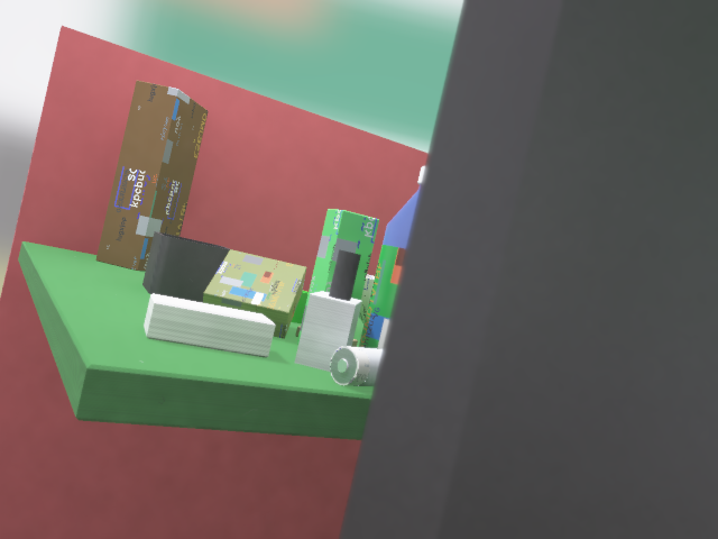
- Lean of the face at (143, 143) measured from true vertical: 0 degrees
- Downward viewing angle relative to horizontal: 1 degree
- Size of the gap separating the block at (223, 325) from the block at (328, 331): 20 millimetres
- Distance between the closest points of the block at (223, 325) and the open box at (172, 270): 209 millimetres
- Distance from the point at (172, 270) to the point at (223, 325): 253 millimetres
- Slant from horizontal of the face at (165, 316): 90 degrees
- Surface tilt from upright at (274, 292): 59 degrees
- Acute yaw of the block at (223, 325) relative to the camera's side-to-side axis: 21 degrees
